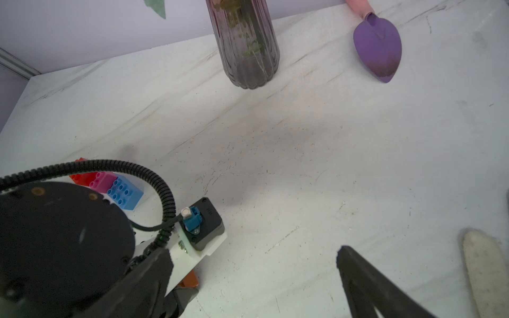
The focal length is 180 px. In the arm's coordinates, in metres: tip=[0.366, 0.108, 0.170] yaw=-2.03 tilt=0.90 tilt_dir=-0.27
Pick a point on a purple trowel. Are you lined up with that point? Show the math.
Purple trowel: at (377, 52)
Spot straight below the gripper: (279, 247)
Error right in the picture ≈ 0.166 m
Error up in the picture ≈ 0.257 m
Picture right, in the arm's axes = (cos(yaw), sin(yaw)) = (cos(-2.03), sin(-2.03)) = (-0.443, -0.896)
Picture up, in the arm's axes = (-sin(yaw), cos(yaw)) = (0.896, -0.443)
Move = error right × picture right + error up × picture up = 0.166 × (-0.443, -0.896) + 0.257 × (0.896, -0.443) = (0.157, -0.263) m
New position = tip + move = (0.366, 0.108) + (0.157, -0.263) = (0.523, -0.155) m
Length of the move = √(0.157² + (-0.263)²) = 0.306 m
Lined up (within 0.02 m)? 0.306 ≥ 0.02, so no
